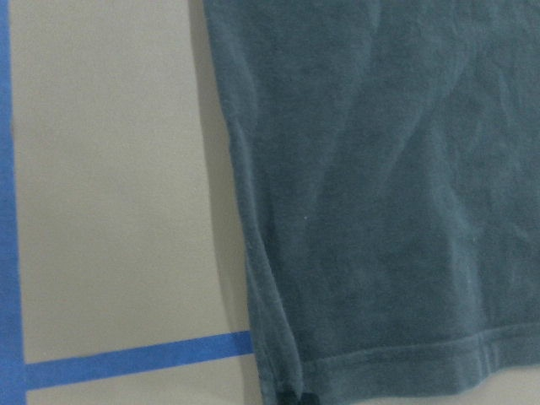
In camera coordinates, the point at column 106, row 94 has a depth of 6.3 inches.
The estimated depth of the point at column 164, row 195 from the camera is 6.4 inches.
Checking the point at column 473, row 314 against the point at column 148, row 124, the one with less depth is the point at column 148, row 124.
